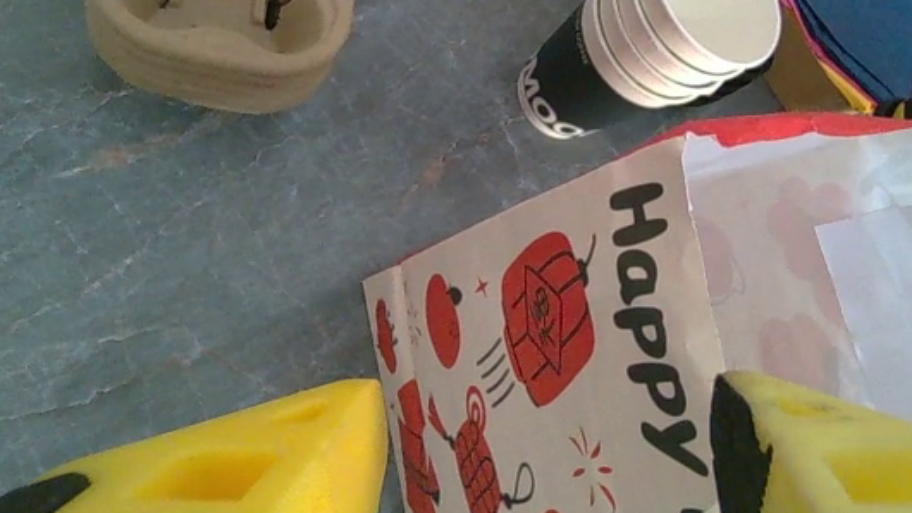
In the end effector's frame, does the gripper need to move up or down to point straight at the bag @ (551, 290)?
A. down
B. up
A
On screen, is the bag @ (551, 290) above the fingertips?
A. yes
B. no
A
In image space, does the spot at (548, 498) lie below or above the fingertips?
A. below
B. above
A
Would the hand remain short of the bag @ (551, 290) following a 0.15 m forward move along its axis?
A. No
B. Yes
A
